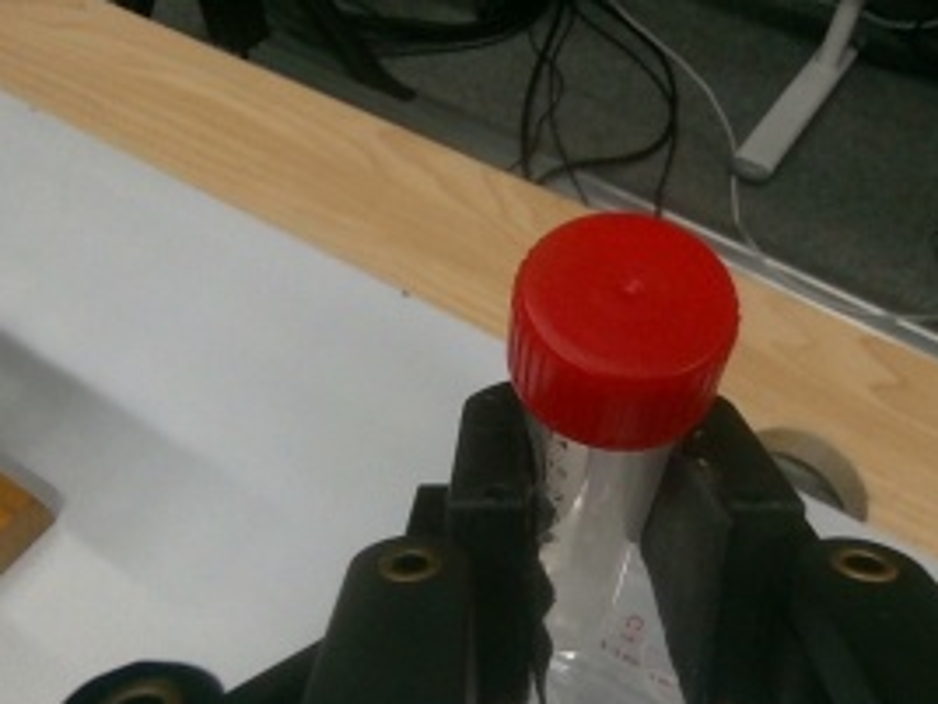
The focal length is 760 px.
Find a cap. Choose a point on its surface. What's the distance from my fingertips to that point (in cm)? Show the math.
Where the fingertips would meet: at (576, 449), depth ≈ 11.2 cm
Cap: at (624, 327), depth ≈ 5.6 cm
Ahead = object depth - fingertip depth = 5.6 - 11.2 = -5.6 cm
Right of the fingertips ≈ -0.1 cm
Down from the fingertips ≈ -1.2 cm
Distance = sqrt(ahead^2 + right^2 + down^2) = sqrt((-5.6)^2 + (-0.1)^2 + (-1.2)^2) = 5.7 cm
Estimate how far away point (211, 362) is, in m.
0.26
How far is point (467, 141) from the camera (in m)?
1.28
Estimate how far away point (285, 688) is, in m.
0.07
